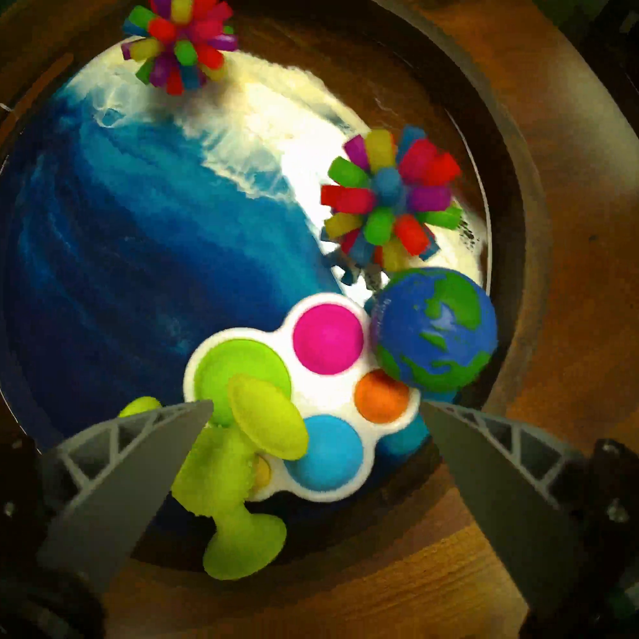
A caption banner slides in from one edge of the photo. From which edge, bottom or top, must it come to cover the lime-green suction-cup toy before the globe ball? bottom
With pixel columns counted from the left edge, is the centre column minus the globe ball's column positive or negative? negative
If this picture were rotated 180 degrees, would the lime-green suction-cup toy end up to the right or left of the globe ball? right
Which of the lime-green suction-cup toy or the globe ball has the larger y coordinate if y increases downward in the image? the lime-green suction-cup toy
